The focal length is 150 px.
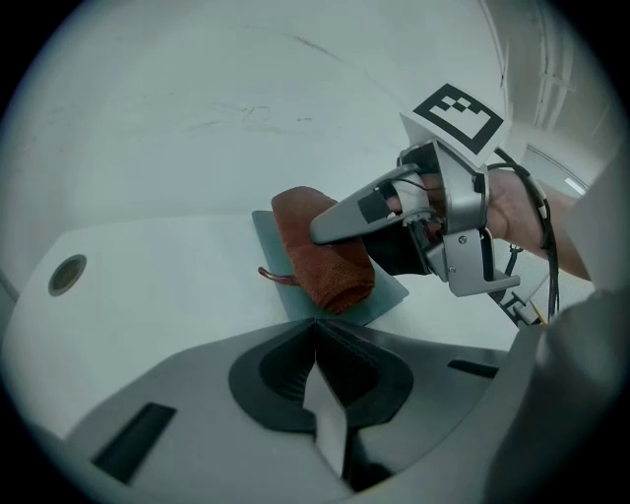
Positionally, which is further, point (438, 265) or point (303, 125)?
point (303, 125)

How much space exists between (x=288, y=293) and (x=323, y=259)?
48 mm

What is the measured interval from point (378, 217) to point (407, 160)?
0.152ft

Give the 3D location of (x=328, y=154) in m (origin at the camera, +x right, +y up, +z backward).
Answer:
(0.024, 0.189, -0.259)

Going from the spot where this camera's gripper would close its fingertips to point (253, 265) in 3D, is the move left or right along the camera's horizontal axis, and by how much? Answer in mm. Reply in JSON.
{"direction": "left", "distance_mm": 81}

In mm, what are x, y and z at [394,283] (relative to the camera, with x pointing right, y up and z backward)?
(113, -48, -197)

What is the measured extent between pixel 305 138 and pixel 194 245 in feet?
0.80

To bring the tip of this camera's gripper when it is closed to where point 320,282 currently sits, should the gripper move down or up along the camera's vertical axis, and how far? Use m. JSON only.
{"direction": "up", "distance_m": 0.025}

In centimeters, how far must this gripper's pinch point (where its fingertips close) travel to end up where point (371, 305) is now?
7.4

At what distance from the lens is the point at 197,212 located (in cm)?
20.7

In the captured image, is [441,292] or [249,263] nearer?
[249,263]

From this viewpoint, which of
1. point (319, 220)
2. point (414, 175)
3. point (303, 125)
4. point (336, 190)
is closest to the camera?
point (414, 175)

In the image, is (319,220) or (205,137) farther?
(205,137)

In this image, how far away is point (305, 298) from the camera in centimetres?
14.2

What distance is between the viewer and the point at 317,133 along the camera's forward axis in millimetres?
226

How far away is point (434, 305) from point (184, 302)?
1.101ft

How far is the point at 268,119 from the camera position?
180 millimetres

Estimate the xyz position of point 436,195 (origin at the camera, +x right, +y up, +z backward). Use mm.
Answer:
(86, 40, -85)

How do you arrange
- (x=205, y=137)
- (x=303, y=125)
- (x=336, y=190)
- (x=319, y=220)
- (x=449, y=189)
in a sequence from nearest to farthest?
(x=449, y=189), (x=319, y=220), (x=205, y=137), (x=303, y=125), (x=336, y=190)

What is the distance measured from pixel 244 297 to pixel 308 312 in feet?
0.21

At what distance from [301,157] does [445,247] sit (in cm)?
25.6

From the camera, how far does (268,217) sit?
240mm

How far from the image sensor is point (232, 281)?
0.14 meters

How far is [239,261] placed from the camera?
0.540 ft

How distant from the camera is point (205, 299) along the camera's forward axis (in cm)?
11.5

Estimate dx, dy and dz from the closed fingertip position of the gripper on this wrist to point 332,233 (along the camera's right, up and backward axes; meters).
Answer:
(0.006, 0.068, -0.018)

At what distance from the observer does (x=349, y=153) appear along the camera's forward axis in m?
0.28
